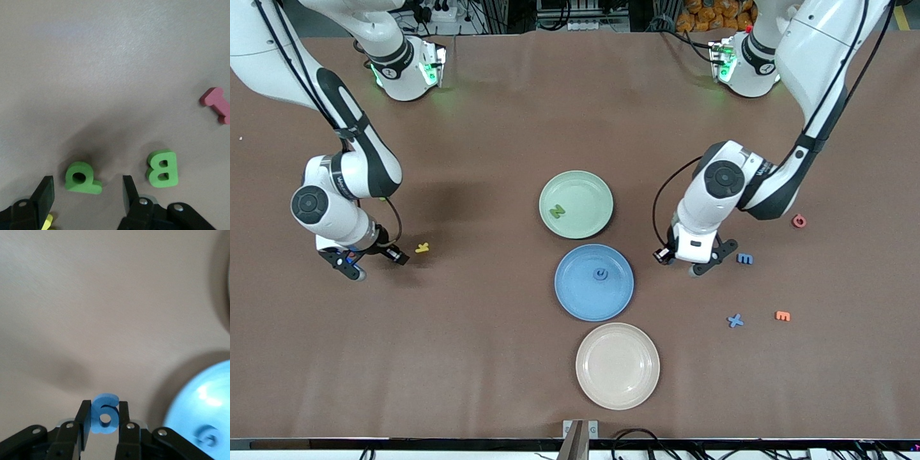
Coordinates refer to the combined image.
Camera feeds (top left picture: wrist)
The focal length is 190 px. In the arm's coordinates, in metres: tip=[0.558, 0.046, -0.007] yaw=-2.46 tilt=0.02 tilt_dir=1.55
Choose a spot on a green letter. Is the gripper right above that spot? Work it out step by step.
Green letter: at (81, 177)
Going straight down, the gripper lands at: (87, 183)
Gap right in the image ≈ -0.006 m
Gap up in the image ≈ 0.006 m
Image right, in the arm's axes = (cos(yaw), sin(yaw)) = (cos(-2.46), sin(-2.46)) = (-0.777, -0.630)
Image up, in the arm's axes = (-sin(yaw), cos(yaw)) = (0.630, -0.777)
Move = gap right * image right + gap up * image up = -0.006 * (-0.777, -0.630) + 0.006 * (0.630, -0.777) = (0.008, -0.001) m
Target = tip + move = (0.558, 0.046) + (0.008, -0.001) = (0.566, 0.045) m
Length of the move = sqrt(0.008^2 + (-0.001)^2) = 0.008 m
Lined up (within 0.02 m)? 0.008 < 0.02, so yes
